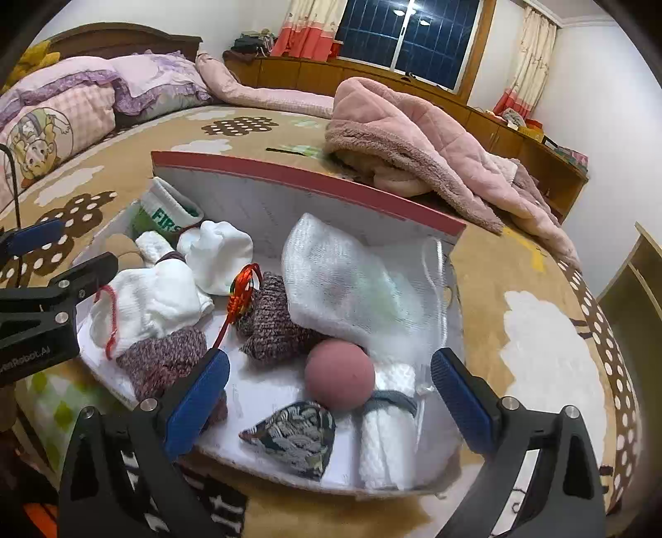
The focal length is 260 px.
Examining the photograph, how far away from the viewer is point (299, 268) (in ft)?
0.492

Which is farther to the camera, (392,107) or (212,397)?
(392,107)

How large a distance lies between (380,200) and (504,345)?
0.192 meters

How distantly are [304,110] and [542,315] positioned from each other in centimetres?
100.3

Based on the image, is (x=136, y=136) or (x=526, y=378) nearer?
(x=526, y=378)

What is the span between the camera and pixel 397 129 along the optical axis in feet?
1.155

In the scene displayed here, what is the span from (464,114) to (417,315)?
2.268m

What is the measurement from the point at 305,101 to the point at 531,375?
3.678 ft

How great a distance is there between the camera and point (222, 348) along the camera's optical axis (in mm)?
160

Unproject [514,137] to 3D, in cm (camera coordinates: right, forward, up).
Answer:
(149.5, 143.1, 115.3)

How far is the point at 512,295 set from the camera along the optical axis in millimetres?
271

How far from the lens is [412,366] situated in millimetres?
153

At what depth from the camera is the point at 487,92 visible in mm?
1625

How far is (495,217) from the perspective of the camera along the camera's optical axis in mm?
401

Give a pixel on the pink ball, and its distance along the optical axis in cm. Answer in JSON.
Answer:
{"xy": [340, 375], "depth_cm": 13.0}

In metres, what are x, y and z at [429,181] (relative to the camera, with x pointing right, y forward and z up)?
(0.152, 0.354, 0.150)

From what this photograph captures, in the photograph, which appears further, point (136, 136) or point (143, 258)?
point (136, 136)

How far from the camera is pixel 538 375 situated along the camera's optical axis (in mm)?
185

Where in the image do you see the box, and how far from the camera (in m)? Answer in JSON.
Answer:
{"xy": [315, 176], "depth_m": 0.163}
